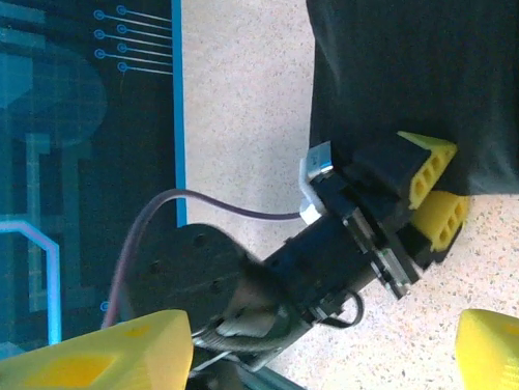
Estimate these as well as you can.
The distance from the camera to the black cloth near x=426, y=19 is 12.2 inches.
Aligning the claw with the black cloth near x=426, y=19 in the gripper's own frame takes 3.2 inches to the right and 1.8 inches up.
